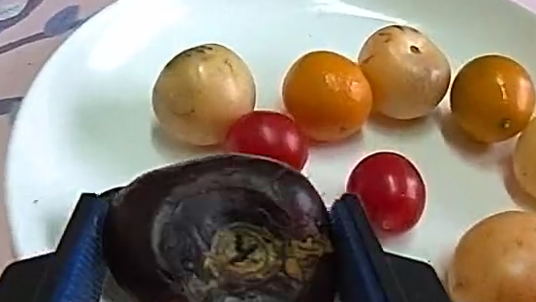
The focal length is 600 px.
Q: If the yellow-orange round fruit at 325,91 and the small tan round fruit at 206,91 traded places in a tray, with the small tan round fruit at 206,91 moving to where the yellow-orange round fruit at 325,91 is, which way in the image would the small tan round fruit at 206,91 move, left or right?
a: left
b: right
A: b
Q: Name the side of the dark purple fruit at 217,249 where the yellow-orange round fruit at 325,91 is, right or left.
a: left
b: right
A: b
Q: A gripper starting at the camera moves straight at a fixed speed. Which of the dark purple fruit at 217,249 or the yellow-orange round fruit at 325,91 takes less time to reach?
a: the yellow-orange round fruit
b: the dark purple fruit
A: b
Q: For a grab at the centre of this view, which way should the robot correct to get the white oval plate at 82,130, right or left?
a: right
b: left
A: b
